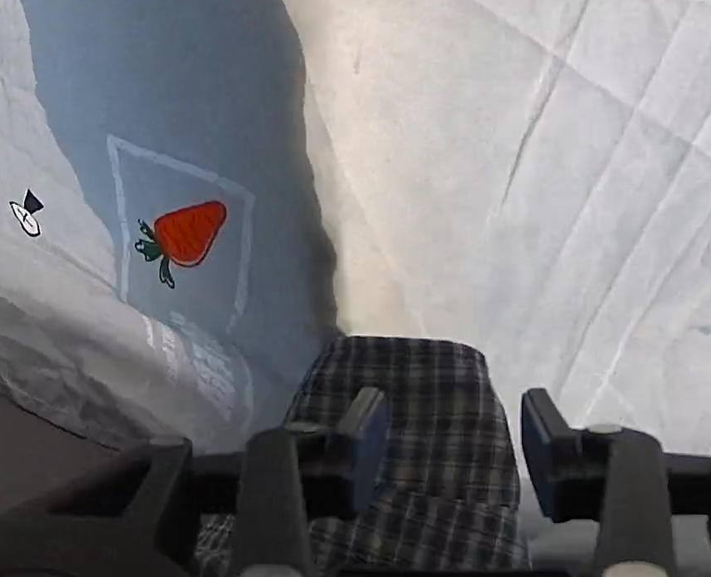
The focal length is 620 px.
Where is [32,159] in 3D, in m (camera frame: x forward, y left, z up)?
(0.320, 0.189, 0.070)

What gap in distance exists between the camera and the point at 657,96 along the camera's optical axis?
174 millimetres

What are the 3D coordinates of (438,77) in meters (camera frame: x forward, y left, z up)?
(0.201, -0.027, 0.071)

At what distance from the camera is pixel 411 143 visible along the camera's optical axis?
0.721 ft

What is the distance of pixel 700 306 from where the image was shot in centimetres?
21.2

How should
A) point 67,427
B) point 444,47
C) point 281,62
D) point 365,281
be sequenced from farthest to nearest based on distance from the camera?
point 67,427
point 365,281
point 281,62
point 444,47

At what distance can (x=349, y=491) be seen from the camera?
9.6 cm

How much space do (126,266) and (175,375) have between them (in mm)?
83

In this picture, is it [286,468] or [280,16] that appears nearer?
[286,468]

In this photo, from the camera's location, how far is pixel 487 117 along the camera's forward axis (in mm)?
203

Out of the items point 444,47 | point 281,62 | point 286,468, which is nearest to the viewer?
point 286,468

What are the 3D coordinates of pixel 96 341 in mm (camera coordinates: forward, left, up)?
(409, 182, -39)

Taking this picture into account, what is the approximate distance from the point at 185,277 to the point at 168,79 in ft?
0.351

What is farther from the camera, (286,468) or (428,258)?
(428,258)

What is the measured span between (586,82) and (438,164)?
62 mm

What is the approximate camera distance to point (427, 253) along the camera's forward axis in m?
0.246

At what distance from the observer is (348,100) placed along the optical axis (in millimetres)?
220

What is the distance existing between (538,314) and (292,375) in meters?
0.138

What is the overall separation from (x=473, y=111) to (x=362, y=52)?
1.75 inches

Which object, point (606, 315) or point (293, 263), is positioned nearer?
point (606, 315)

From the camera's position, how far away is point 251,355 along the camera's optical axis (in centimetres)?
33.0

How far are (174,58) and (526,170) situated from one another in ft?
0.492

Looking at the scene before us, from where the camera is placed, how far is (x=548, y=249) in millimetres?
223
